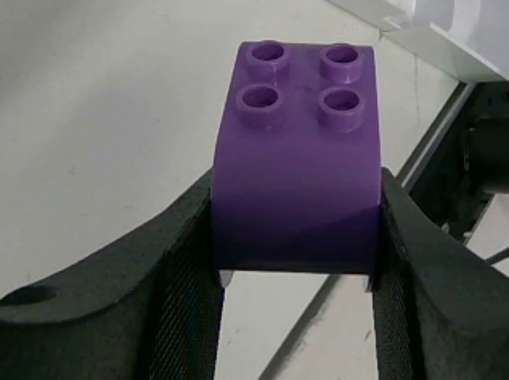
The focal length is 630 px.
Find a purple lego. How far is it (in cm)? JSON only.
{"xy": [301, 154], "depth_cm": 12.1}
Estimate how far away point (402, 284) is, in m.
0.084
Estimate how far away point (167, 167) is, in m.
0.321
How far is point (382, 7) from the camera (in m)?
0.415
